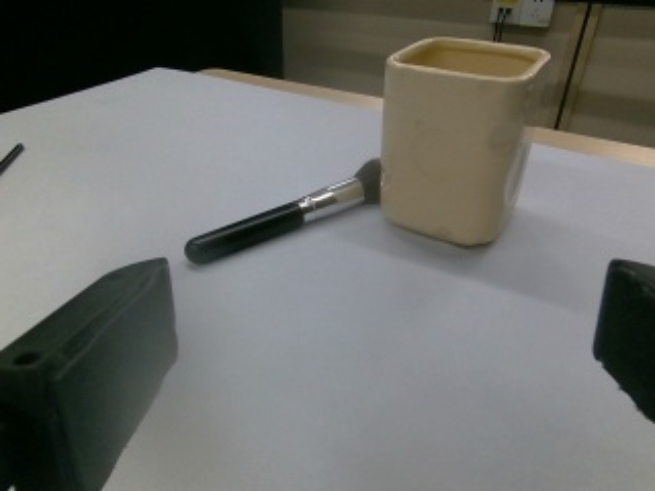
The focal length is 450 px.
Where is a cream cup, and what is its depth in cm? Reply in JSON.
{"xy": [461, 140], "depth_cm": 24.3}
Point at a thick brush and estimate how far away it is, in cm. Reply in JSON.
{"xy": [281, 219], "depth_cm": 29.6}
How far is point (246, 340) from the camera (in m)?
0.228
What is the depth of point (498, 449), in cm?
17.8
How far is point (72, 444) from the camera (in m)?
0.060
